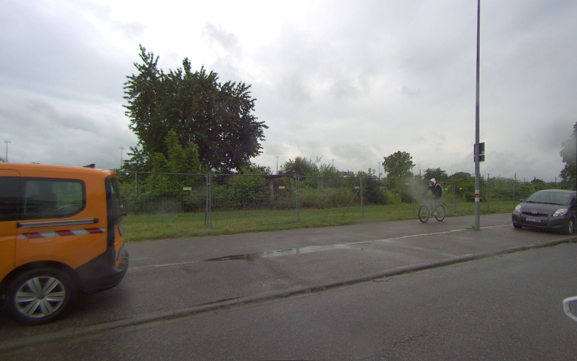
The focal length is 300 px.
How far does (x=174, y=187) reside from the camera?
713 inches

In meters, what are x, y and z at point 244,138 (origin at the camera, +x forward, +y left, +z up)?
(30.25, 4.69, 4.35)

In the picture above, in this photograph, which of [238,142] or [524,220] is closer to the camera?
[524,220]

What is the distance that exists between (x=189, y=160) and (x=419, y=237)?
13210 mm

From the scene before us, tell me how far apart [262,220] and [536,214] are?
391 inches

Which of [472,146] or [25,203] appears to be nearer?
[25,203]

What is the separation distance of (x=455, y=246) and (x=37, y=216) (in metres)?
8.10

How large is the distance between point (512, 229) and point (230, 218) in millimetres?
10336

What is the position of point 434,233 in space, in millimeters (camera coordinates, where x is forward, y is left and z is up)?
(9149, -4452, -1499)

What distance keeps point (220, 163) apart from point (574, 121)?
6912cm

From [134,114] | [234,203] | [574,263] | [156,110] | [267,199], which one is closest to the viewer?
[574,263]

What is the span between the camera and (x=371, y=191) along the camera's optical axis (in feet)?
79.8

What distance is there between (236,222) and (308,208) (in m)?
8.44

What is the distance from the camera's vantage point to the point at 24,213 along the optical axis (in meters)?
3.24

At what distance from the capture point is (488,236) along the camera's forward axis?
873 cm

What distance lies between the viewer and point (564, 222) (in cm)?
1038

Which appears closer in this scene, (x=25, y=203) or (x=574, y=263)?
(x=25, y=203)

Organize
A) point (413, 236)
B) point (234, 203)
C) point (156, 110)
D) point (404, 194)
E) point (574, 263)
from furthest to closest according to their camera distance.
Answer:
point (404, 194), point (156, 110), point (234, 203), point (413, 236), point (574, 263)

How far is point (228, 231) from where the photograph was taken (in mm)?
9283

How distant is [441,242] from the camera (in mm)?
7791

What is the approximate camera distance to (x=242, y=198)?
1854 centimetres

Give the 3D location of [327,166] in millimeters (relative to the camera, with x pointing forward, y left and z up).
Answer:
(28863, -3621, 1491)

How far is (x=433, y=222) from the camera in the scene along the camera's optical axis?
11519mm
